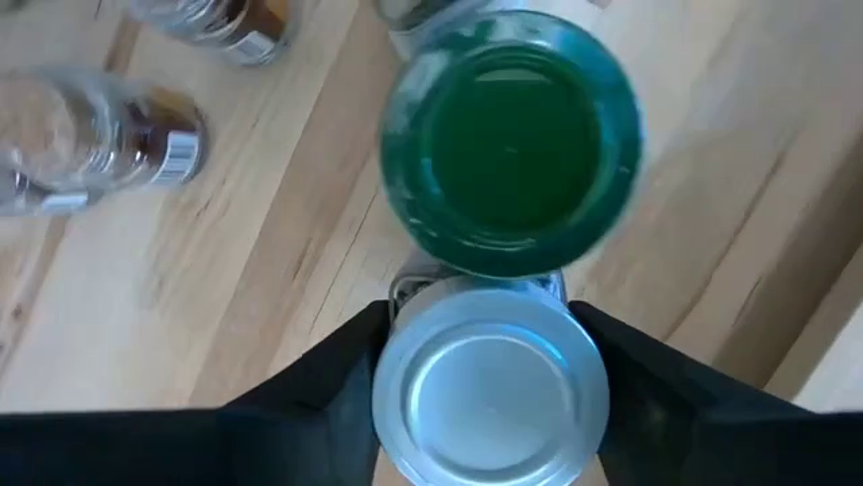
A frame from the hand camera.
How much space is there between your fingertips and the green-lidded jar @ <510, 142>? No need to be exact.
5 cm.
how far is the white-lidded jar @ <488, 392> away from the gripper tips
No need to be exact.
3 cm.
